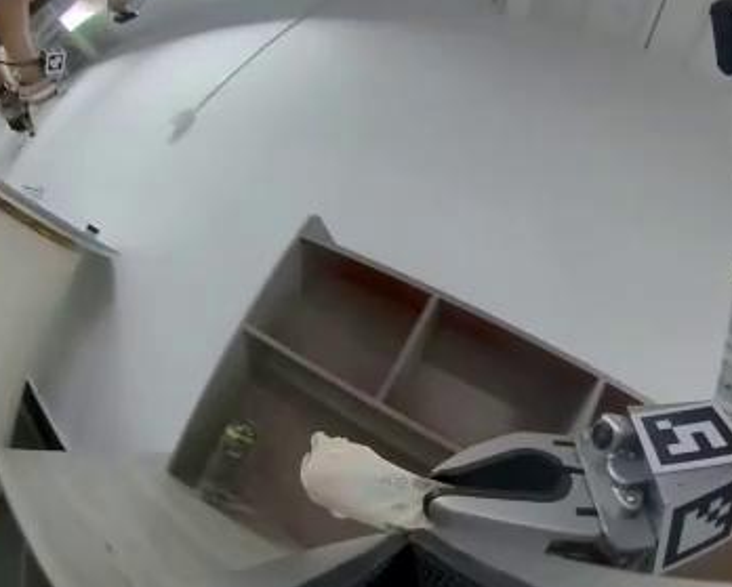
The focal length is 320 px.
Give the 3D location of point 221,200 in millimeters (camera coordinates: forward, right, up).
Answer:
(933, -426, 289)

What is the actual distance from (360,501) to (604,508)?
149 millimetres

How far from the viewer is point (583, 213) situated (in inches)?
27.43

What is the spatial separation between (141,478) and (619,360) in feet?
3.148

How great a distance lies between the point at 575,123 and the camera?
82.7 centimetres

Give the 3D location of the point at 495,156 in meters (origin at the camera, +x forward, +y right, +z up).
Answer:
(0.810, 0.332, 0.375)

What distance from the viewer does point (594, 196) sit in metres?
0.712

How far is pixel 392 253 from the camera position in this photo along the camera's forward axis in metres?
0.739

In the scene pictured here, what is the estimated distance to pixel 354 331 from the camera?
66.0 cm

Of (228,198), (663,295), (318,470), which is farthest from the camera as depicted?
(228,198)

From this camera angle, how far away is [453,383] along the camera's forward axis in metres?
0.584

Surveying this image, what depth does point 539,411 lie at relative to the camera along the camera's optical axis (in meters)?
0.526

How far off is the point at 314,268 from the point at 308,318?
11.4 centimetres

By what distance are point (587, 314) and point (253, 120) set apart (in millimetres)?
1172

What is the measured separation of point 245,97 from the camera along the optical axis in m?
1.158

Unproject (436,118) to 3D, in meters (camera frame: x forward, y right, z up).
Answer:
(0.906, 0.196, 0.519)

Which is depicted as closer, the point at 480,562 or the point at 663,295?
the point at 480,562

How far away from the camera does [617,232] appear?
0.660 metres

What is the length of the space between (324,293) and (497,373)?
0.404 meters

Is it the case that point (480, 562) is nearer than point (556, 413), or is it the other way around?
point (480, 562)

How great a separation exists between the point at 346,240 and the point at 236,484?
2.002ft

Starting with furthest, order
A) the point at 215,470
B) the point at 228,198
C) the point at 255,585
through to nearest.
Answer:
the point at 228,198 > the point at 215,470 > the point at 255,585

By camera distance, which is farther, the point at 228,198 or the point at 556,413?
the point at 228,198
